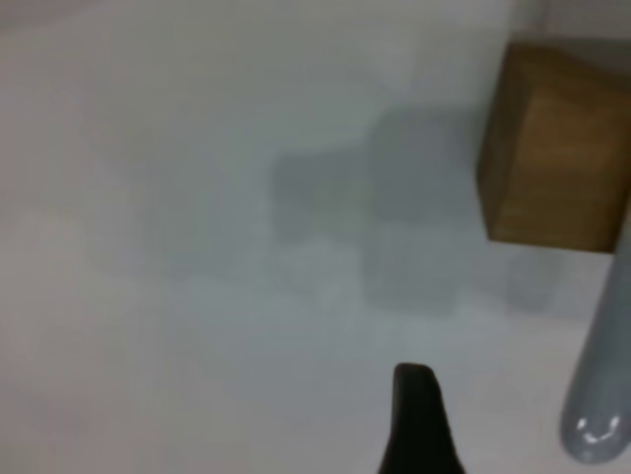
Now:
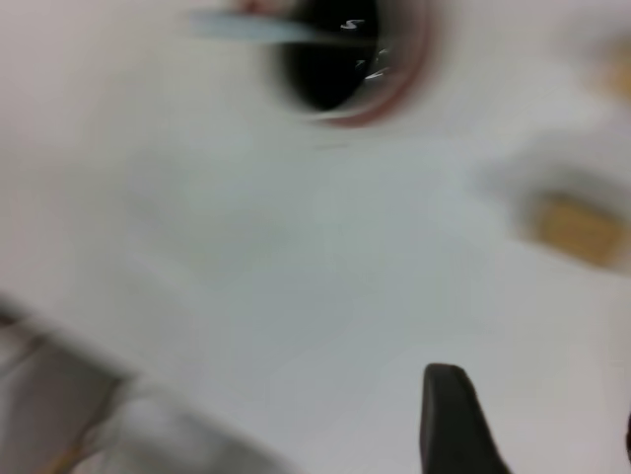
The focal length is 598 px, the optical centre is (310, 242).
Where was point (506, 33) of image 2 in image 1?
out of view
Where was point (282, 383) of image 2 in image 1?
out of view
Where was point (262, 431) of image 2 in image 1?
out of view
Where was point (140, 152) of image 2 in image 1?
out of view
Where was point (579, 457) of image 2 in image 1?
out of view
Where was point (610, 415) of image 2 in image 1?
out of view
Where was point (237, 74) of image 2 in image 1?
out of view
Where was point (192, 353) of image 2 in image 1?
out of view
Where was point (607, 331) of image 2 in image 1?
out of view
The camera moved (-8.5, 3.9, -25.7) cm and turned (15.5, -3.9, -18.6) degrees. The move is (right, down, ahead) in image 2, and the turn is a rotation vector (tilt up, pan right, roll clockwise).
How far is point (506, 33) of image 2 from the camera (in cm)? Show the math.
Match in image 1: out of view, so can't triangulate
Estimated depth ≈ 38.3 cm
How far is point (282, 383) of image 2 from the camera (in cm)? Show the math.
Match in image 1: out of view, so can't triangulate
Estimated depth ≈ 49.2 cm
